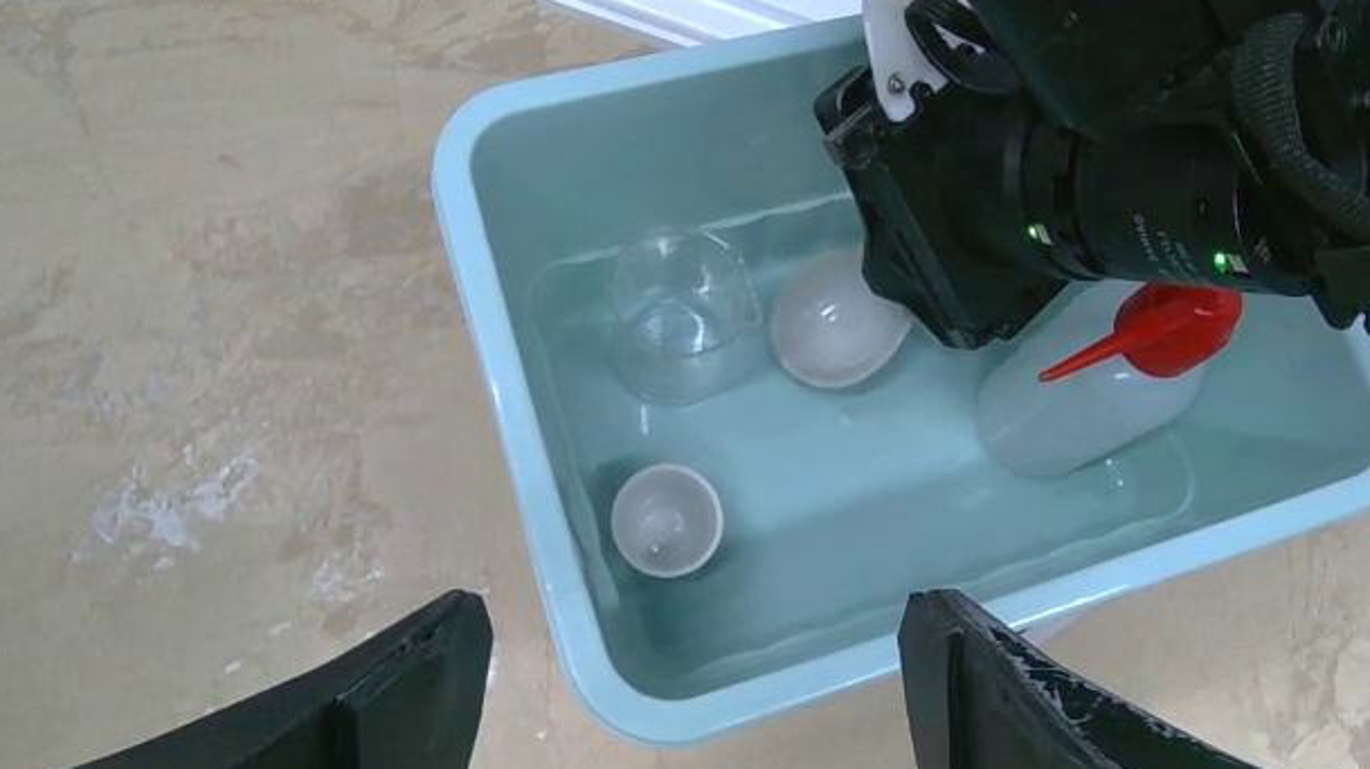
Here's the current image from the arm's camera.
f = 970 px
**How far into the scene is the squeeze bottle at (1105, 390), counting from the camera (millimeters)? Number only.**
360

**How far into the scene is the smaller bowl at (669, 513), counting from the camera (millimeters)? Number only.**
393

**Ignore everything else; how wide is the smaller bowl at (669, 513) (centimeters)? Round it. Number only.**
4

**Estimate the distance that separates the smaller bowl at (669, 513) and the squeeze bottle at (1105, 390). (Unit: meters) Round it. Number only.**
0.18

